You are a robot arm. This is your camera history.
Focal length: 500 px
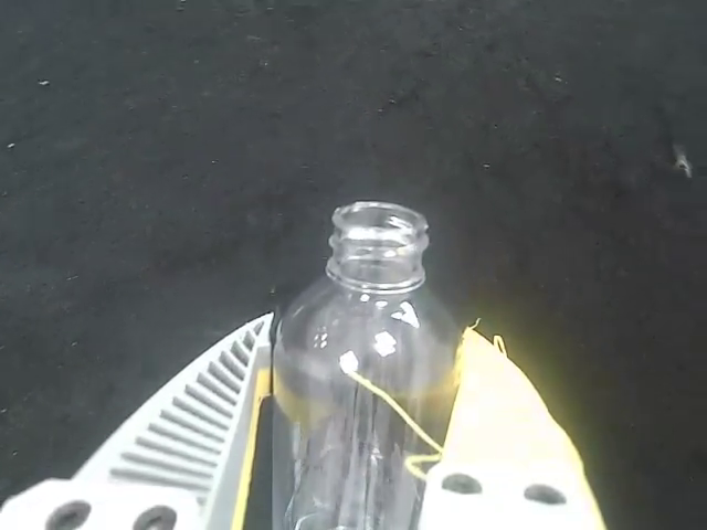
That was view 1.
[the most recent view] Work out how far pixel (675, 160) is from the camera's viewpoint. 23.4 cm
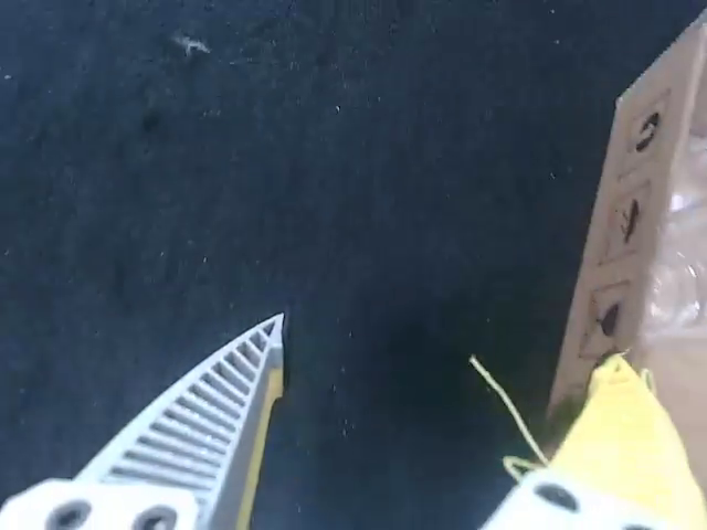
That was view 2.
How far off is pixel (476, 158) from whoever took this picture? 19.4 cm
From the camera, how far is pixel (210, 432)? 9.2 cm
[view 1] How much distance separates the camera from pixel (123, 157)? 22.3 cm
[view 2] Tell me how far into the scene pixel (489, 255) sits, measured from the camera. 18.6 cm
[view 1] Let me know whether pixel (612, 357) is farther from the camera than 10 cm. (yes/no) yes
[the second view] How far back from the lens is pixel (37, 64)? 20.2 cm
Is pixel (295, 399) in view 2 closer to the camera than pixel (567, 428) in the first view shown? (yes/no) yes
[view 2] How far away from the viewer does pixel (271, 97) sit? 19.9 cm
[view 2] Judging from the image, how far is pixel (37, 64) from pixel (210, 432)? 18.4 cm
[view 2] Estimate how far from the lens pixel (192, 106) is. 19.8 cm
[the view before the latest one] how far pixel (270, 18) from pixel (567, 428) 22.8 cm
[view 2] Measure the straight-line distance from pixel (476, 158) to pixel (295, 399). 11.3 cm
